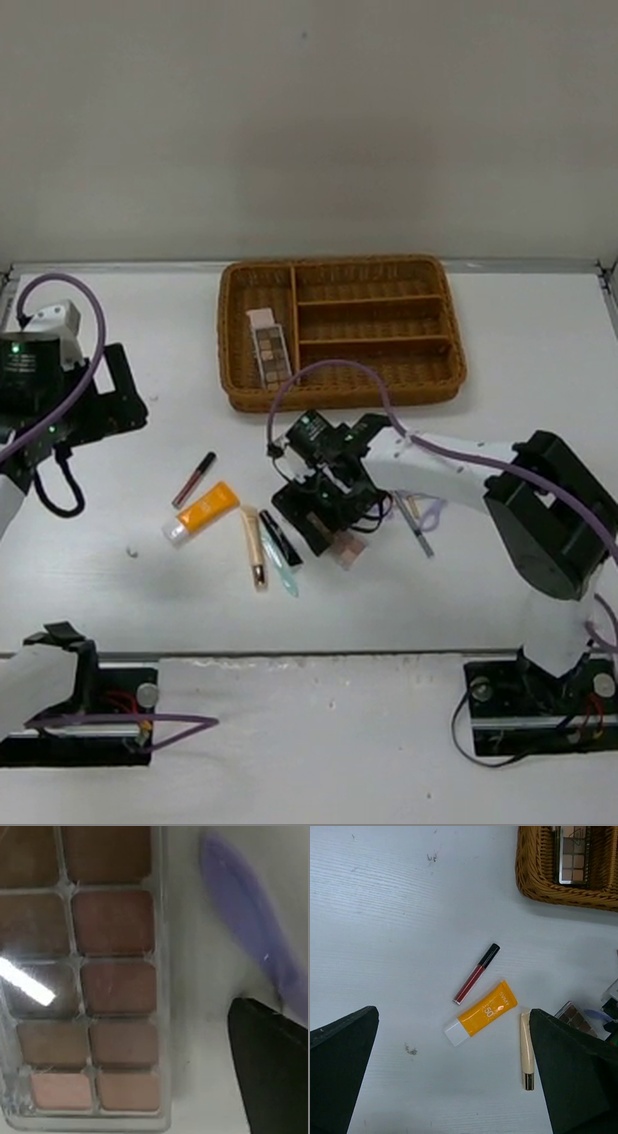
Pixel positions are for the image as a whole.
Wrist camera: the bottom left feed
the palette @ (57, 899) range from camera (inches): 4.9
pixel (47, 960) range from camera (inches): 5.3
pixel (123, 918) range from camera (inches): 5.1
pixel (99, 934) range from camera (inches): 5.2
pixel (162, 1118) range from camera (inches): 7.2
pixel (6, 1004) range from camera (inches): 5.8
